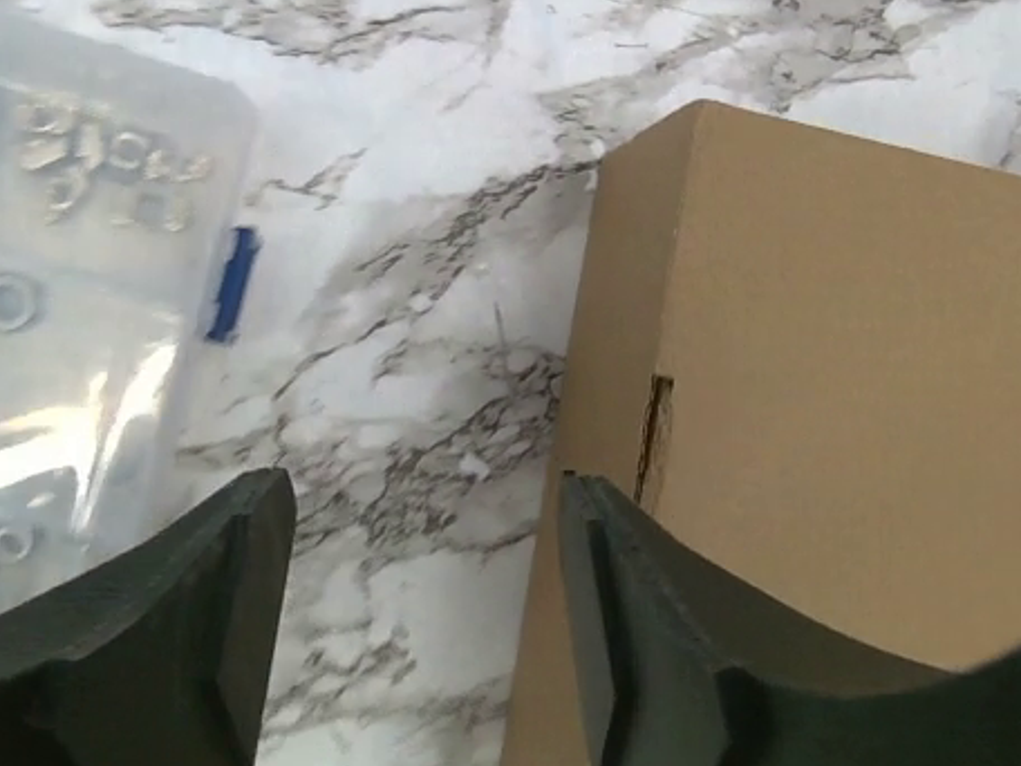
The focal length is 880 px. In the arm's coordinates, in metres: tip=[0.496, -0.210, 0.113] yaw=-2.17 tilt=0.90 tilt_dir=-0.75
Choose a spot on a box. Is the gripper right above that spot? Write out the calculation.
Box: at (867, 366)
Where the gripper would land: (377, 455)
Gap right in the image ≈ 0.102 m
Gap up in the image ≈ 0.023 m
Image right, in the arm's axes = (cos(yaw), sin(yaw)) = (cos(-2.17), sin(-2.17)) = (-0.564, -0.826)
Image up, in the arm's axes = (-sin(yaw), cos(yaw)) = (0.826, -0.564)
Move = gap right × image right + gap up × image up = 0.102 × (-0.564, -0.826) + 0.023 × (0.826, -0.564) = (-0.039, -0.097) m
Target = tip + move = (0.496, -0.210) + (-0.039, -0.097) = (0.457, -0.307) m
Distance to move = √((-0.039)² + (-0.097)²) = 0.105 m
Lined up (within 0.02 m)? 0.105 ≥ 0.02, so no
